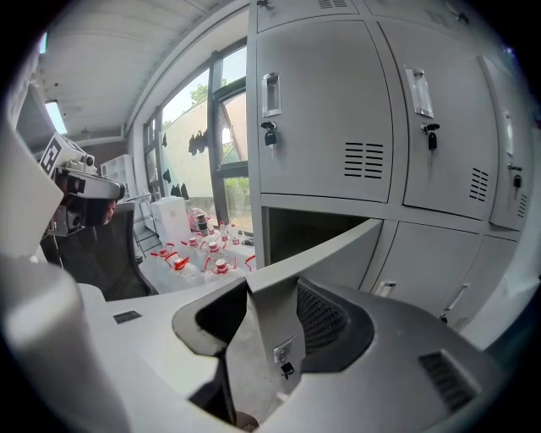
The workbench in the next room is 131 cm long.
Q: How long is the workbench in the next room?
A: The workbench in the next room is 131 cm long.
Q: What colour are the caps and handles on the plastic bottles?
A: They are red.
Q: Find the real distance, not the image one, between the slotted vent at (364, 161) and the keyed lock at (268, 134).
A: 7.2 inches
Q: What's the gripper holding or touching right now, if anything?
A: the open locker door
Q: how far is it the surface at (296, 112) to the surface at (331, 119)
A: 2.7 inches
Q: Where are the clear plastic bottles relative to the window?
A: The bottles are on the floor next to the window.
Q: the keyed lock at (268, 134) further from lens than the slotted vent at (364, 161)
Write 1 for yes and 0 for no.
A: 1
